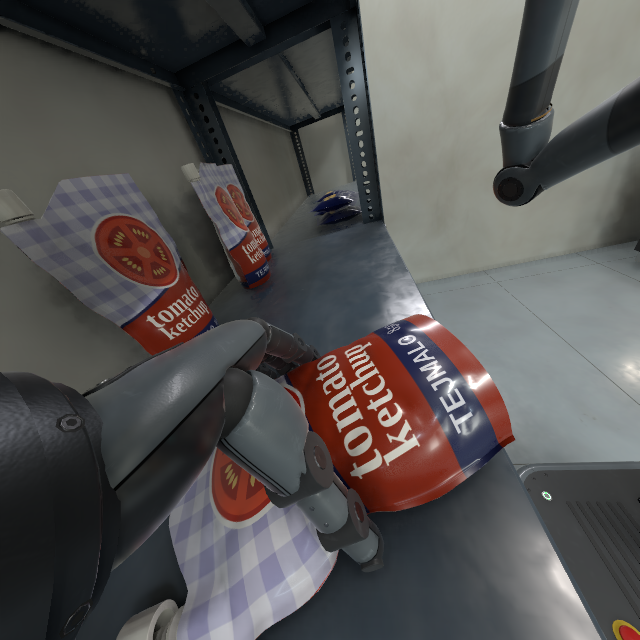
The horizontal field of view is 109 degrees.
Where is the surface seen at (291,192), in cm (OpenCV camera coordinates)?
(-16.4, -73.2, 130.6)

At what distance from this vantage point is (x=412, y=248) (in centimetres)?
197.4

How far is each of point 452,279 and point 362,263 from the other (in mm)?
1998

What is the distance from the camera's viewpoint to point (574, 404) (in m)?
1.020

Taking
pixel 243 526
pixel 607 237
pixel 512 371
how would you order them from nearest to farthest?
1. pixel 243 526
2. pixel 512 371
3. pixel 607 237

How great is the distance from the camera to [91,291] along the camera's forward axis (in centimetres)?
22.3

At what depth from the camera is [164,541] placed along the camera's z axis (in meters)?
0.152

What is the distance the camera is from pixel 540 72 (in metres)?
0.363

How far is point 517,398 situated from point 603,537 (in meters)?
0.624

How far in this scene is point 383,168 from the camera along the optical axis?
1.656 metres

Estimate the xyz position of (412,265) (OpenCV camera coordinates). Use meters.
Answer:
(0.839, -0.494, 2.063)

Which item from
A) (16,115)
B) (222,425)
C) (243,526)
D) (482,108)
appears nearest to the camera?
(222,425)

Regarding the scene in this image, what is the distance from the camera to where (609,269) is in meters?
1.619

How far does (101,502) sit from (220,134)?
72.0 centimetres

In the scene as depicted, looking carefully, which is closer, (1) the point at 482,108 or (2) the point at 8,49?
(2) the point at 8,49

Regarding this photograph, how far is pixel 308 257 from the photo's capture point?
0.536 m

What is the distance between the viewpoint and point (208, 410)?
0.065m

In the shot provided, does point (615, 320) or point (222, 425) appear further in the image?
point (615, 320)

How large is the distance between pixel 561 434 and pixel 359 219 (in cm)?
120.8

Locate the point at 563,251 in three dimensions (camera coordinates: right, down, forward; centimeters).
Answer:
(201.2, -56.6, 187.9)

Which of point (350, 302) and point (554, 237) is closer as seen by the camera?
point (350, 302)

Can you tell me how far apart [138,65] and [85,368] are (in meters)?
0.523

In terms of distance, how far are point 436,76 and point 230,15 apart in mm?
1642
